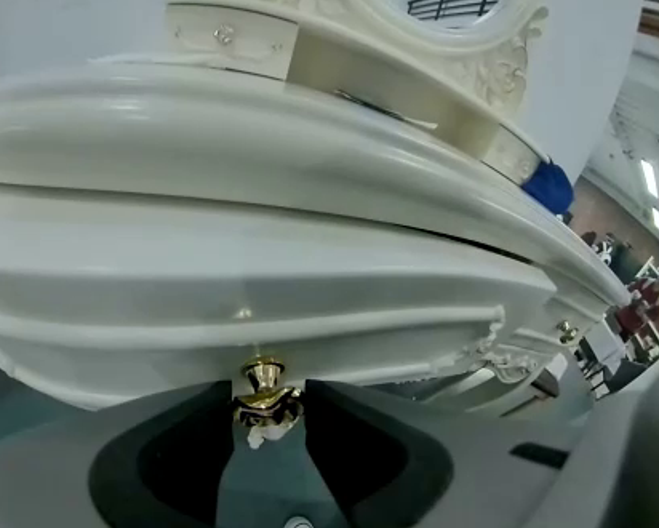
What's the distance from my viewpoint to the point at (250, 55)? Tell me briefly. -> The point at (250, 55) has a depth from the camera of 23.7 cm.
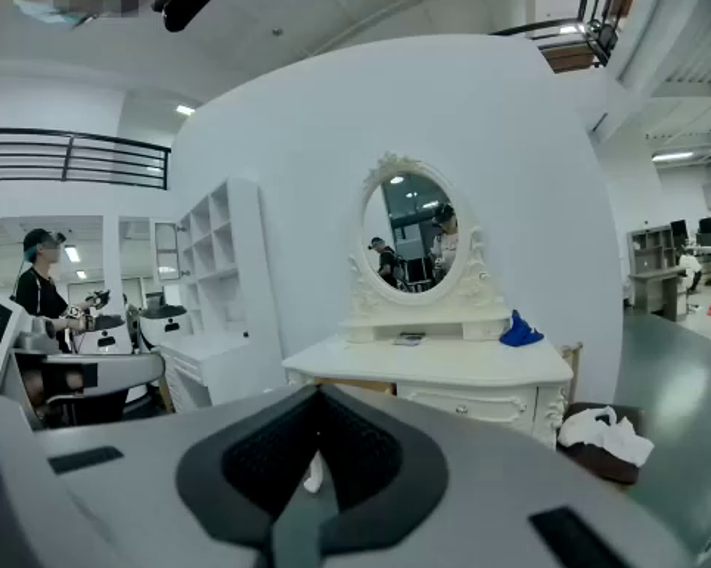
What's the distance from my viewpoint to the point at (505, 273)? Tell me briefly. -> The point at (505, 273) has a depth from the camera of 84.4 cm.
